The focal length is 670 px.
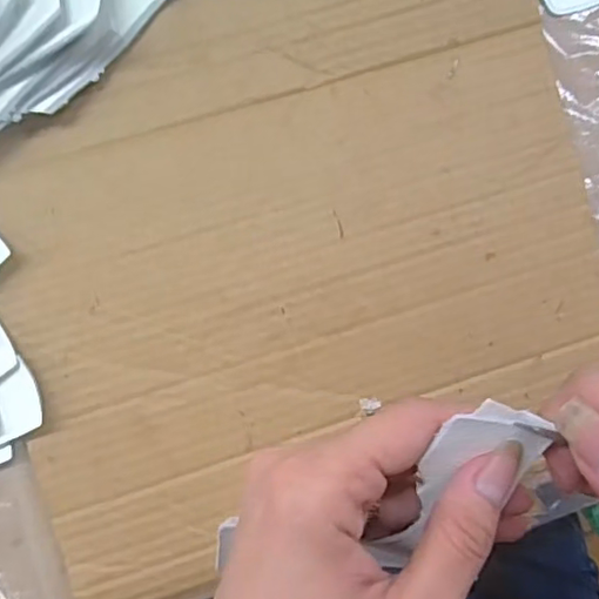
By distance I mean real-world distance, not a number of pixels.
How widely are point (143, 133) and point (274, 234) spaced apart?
0.268 ft

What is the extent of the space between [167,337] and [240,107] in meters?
0.123

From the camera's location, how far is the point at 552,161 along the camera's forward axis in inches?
13.45

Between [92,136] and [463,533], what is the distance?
0.857 feet

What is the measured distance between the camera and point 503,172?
34.2 cm

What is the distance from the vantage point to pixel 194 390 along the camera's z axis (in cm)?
34.0

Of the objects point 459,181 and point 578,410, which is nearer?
point 578,410

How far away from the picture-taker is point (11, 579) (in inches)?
13.31

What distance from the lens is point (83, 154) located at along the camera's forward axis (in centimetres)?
34.1

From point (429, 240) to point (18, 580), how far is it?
26.1 centimetres

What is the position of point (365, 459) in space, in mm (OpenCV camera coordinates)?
(18, 44, 182)

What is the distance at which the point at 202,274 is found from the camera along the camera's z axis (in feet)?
1.118

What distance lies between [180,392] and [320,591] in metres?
0.181

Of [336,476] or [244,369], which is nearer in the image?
[336,476]

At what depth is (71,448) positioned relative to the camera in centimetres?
33.8

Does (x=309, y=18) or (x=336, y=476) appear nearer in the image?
(x=336, y=476)

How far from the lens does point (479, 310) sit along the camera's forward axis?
0.339 metres

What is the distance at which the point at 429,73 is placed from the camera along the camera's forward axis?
342mm

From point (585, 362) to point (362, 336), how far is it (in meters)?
0.117

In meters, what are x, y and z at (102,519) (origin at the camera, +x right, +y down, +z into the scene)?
(-0.094, 0.106, 0.336)

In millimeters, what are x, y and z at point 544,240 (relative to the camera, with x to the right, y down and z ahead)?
(129, -31, 340)
